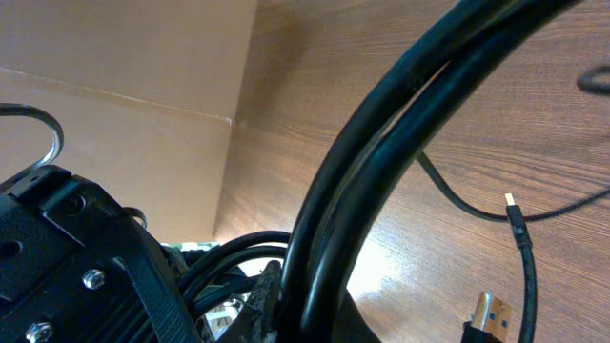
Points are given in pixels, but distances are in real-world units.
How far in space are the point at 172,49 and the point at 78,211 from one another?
33.40 inches

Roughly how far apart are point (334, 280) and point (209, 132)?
94.6 cm

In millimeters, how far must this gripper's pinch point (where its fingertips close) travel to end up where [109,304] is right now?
77

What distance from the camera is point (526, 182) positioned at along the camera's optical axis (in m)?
0.337

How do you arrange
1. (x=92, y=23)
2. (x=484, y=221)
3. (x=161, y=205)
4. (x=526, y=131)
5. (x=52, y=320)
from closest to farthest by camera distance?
(x=52, y=320) < (x=526, y=131) < (x=484, y=221) < (x=92, y=23) < (x=161, y=205)

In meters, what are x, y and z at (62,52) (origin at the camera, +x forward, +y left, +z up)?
(0.721, 0.565, 0.276)

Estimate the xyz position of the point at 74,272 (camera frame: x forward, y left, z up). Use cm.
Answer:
(11.7, 8.7, -3.9)

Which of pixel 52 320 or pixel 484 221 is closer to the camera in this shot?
pixel 52 320

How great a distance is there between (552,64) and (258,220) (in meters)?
0.654

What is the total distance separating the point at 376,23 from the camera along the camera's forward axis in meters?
0.541

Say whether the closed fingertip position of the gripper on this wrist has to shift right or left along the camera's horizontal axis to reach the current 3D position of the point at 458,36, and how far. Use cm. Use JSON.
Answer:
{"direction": "right", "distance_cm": 3.0}

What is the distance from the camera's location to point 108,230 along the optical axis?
128 millimetres

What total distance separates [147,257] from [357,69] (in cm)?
52.6

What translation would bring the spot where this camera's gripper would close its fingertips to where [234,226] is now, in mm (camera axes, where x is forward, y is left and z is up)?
(818, 199, -130)

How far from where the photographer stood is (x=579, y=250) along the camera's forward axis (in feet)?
0.975

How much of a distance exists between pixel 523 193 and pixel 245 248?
333mm

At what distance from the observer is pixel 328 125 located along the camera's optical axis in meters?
0.617

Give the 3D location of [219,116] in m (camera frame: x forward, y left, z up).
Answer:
(0.962, 0.258, 0.166)

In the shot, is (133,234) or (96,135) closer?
(133,234)

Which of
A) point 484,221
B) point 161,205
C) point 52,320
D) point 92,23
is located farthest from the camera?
point 161,205

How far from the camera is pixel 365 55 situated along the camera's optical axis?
1.826ft

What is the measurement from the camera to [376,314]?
0.477 meters

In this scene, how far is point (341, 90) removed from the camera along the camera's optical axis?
596mm

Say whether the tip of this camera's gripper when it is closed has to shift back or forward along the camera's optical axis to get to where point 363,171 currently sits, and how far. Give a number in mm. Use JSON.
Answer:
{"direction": "back", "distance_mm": 29}

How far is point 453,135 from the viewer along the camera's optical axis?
410 mm

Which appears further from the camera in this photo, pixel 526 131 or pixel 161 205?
pixel 161 205

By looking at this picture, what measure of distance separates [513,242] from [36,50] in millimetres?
977
